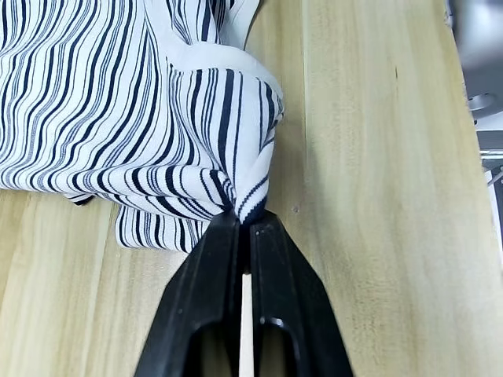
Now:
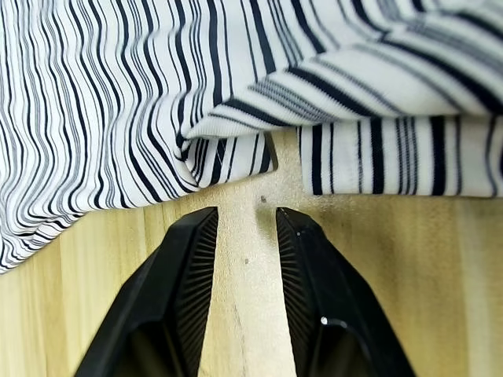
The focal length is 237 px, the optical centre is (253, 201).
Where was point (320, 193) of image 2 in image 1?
moved
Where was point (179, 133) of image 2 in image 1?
moved
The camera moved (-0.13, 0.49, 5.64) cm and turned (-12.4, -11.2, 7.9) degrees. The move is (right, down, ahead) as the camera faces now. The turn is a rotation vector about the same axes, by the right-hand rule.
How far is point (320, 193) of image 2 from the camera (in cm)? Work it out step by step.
Same point in image 1: it moved, so can't triangulate
Depth ≈ 9.9 cm
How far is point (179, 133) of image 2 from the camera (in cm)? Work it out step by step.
Same point in image 1: it moved, so can't triangulate
Depth ≈ 12.0 cm
